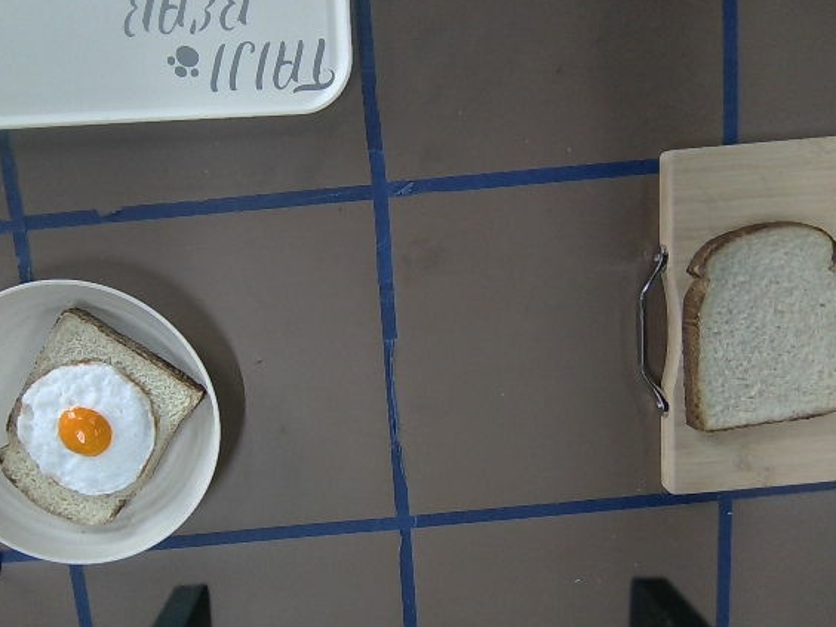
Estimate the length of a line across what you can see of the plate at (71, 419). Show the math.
Real size ≈ 19.7 cm
Edge pixels: (71, 280), (71, 562)
Apparent size = 562 - 280 = 282 px
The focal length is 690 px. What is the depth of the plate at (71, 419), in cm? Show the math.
Depth = focal length · real size / apparent size = 690 · 19.7 / 282 = 48.2 cm
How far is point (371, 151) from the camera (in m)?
0.457
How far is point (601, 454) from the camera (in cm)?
49.7
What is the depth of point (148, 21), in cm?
43.9
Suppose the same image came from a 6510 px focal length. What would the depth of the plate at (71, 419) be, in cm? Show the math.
Depth = focal length · real size / apparent size = 6510 · 19.7 / 282 = 454.8 cm
